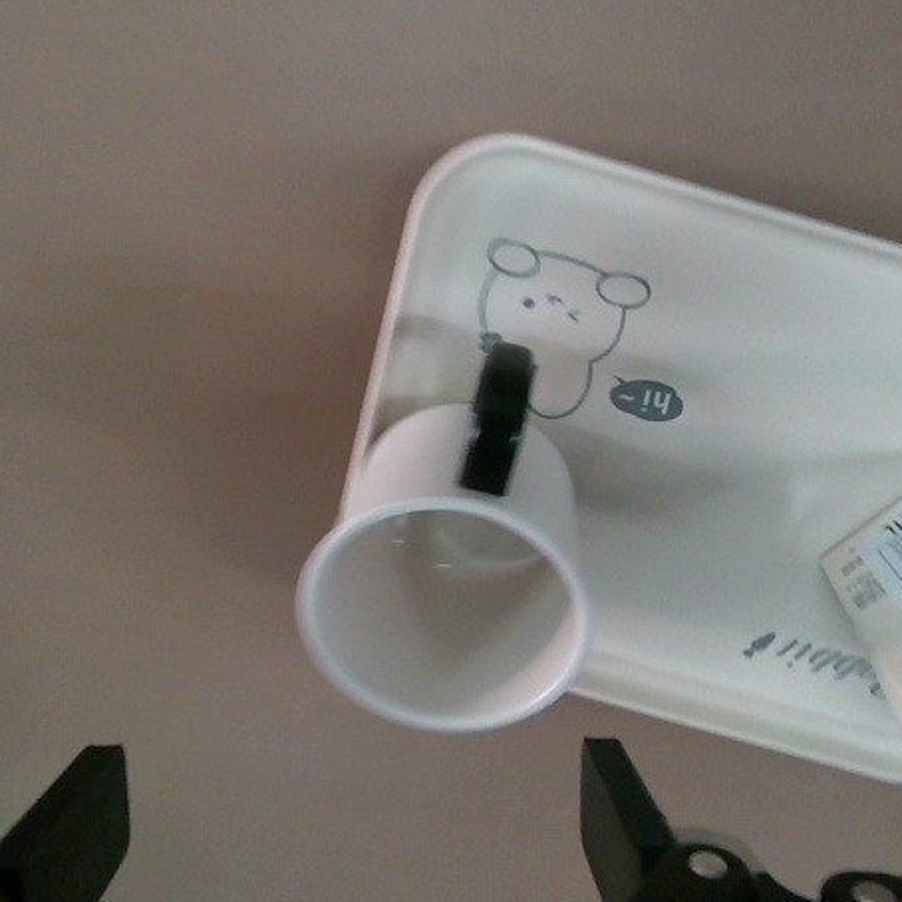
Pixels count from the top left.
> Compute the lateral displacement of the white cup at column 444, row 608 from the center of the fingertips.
2.5 centimeters right
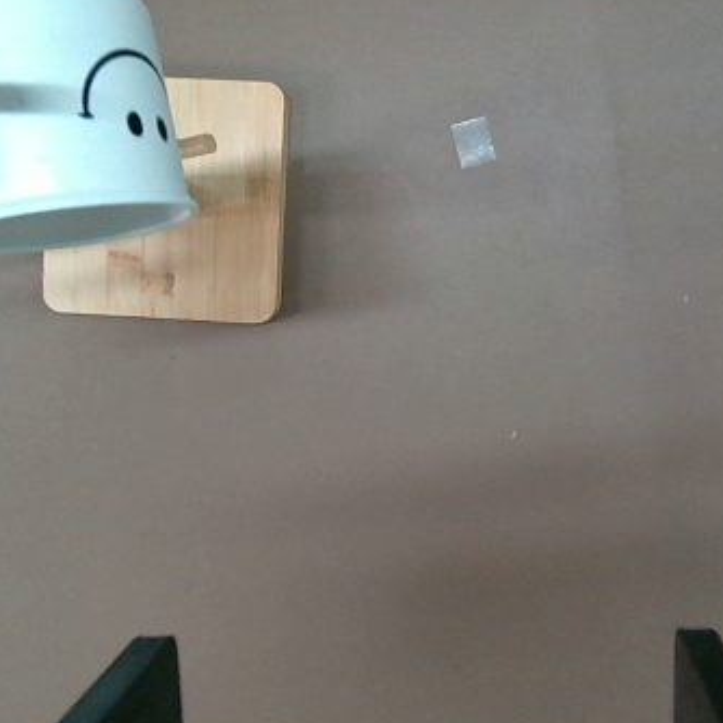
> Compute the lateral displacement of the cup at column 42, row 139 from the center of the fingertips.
13.9 centimeters left
